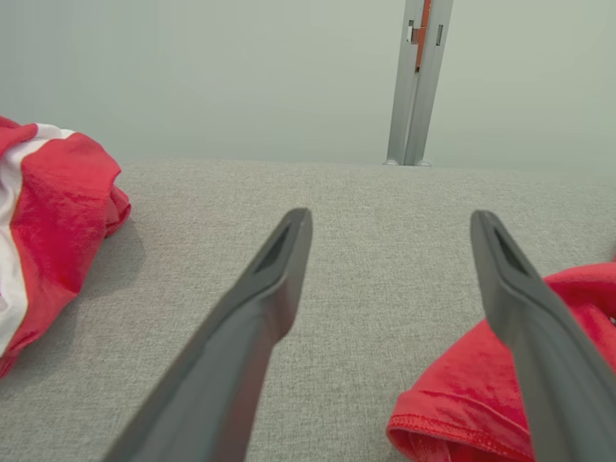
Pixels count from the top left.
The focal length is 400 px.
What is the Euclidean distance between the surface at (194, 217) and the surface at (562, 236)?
approx 32.4 cm
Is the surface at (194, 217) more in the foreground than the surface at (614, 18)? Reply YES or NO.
YES
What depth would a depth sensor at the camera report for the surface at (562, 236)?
About 32.7 cm.
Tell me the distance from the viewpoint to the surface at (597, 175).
46.0 cm, roughly.
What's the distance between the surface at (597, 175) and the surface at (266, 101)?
Approximately 53.8 cm.
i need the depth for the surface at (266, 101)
Roughly 70.7 cm from the viewpoint.
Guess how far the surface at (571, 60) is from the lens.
64.2 cm from the camera.
